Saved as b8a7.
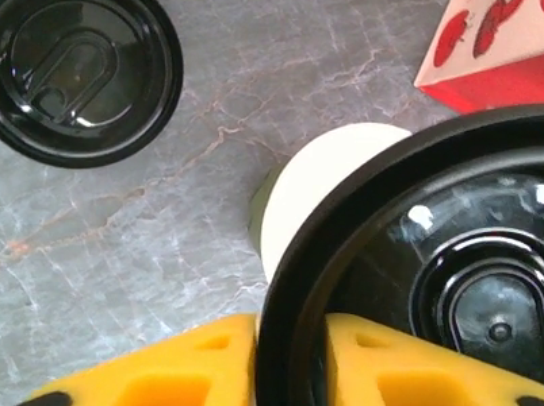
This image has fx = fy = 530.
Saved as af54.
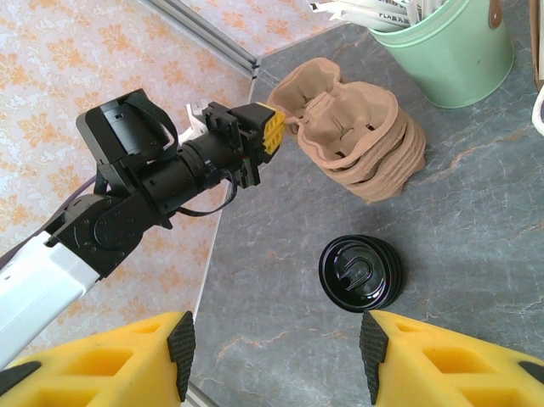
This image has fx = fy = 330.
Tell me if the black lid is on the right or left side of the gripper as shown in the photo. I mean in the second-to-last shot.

left

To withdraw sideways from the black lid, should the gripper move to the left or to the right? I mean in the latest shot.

left

